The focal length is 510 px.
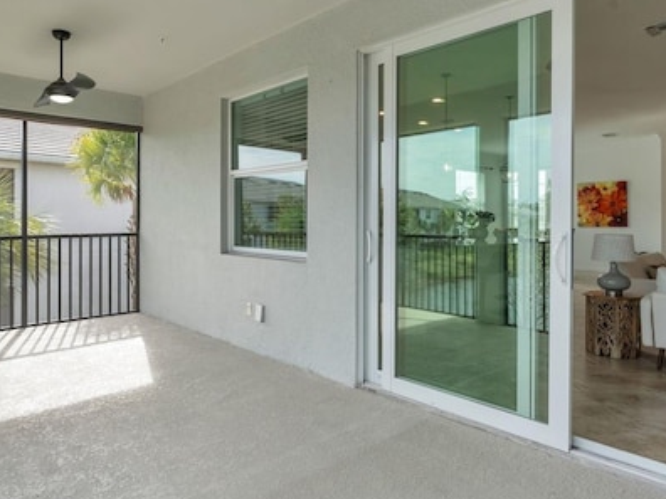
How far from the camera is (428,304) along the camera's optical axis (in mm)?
3064

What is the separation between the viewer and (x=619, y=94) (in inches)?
221

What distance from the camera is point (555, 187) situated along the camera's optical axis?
239 centimetres

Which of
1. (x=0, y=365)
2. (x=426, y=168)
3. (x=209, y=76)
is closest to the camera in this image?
(x=426, y=168)

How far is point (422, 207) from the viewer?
9.91 ft

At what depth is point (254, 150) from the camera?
429 cm

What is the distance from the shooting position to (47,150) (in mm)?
7406

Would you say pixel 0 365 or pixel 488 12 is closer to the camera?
pixel 488 12

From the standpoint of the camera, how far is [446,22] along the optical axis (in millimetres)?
2756

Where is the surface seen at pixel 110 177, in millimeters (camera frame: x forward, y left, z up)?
(7012, 3164, 1028)

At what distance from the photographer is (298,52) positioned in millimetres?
3613

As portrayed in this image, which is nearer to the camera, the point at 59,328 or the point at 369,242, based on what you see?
the point at 369,242

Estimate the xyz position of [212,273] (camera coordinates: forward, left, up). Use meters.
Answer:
(4.58, 1.10, -0.21)

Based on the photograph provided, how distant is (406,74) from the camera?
304 cm

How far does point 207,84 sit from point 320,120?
5.28 ft

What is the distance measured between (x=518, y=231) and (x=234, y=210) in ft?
8.70

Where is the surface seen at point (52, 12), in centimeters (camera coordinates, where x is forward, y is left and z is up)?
(323, 187, 158)

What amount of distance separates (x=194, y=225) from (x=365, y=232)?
2172 millimetres

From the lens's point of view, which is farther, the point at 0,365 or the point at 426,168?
the point at 0,365

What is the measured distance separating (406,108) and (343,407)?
1.80 meters

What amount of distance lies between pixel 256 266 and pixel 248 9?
1.91 metres

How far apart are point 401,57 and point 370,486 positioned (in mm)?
2317

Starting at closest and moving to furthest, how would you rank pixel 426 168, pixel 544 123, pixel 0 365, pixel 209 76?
pixel 544 123, pixel 426 168, pixel 0 365, pixel 209 76
